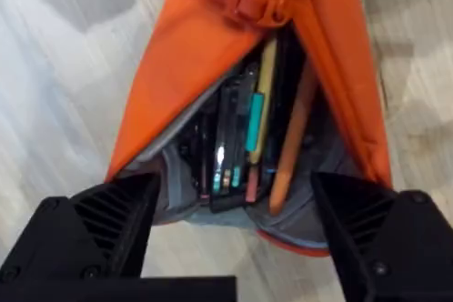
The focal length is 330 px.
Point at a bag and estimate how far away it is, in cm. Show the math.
Position in the image: (212, 26)
Endpoints: (121, 125), (383, 125)
Span in pixels = 383 - 121 = 262 px
True span ≈ 13.2 cm
Depth = focal length * true span / span in pixels = 330 * 13.2 / 262 = 16.6 cm
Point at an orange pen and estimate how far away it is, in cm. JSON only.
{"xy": [307, 85], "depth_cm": 18.8}
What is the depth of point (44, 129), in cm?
28.8
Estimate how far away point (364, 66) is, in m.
0.170
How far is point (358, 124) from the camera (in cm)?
17.3
